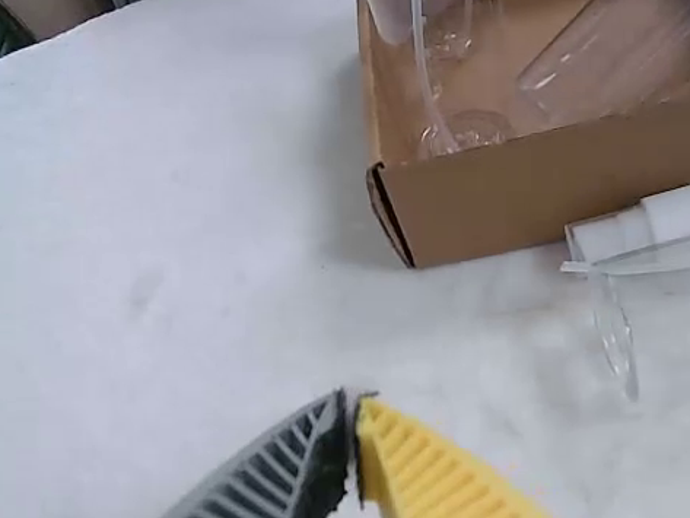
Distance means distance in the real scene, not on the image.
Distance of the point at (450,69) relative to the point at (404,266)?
4.7 inches.
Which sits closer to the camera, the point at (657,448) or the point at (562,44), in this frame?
The point at (657,448).
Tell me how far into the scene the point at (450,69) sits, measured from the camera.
13.4 inches.
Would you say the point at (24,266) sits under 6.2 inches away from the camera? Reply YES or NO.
NO.
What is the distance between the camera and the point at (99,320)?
12.3 inches.
